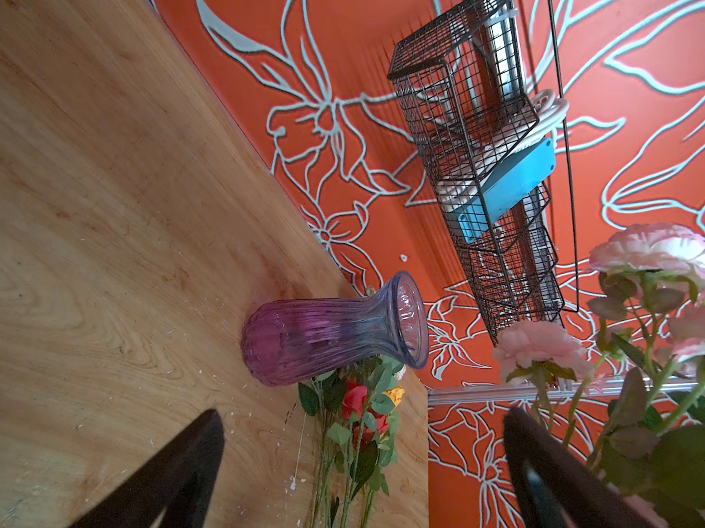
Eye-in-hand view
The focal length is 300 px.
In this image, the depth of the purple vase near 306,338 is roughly 34.5 cm.
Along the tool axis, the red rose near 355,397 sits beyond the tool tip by 27.3 cm.
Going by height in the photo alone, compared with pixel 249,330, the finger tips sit lower.
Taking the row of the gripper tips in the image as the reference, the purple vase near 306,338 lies above it.
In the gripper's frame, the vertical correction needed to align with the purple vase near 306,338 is 14.8 cm down.
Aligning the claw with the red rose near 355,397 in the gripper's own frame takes 0.5 cm left and 32.3 cm down.
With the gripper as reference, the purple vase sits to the left.
